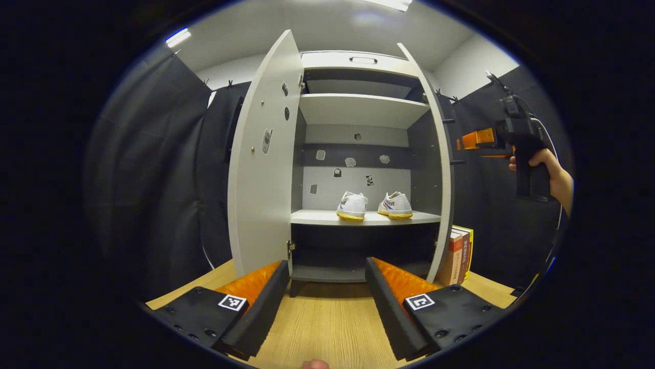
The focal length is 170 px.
In camera coordinates, the spot at column 238, row 101 has a depth of 0.23 metres.
In this photo, of the spot at column 279, row 211 and the spot at column 429, row 115, the more distant one is the spot at column 429, row 115.
Out of the spot at column 423, row 115 and the spot at column 242, row 127, closest to the camera is the spot at column 242, row 127.
The distance from the camera to the spot at column 331, row 211 comes out to 0.68 metres.
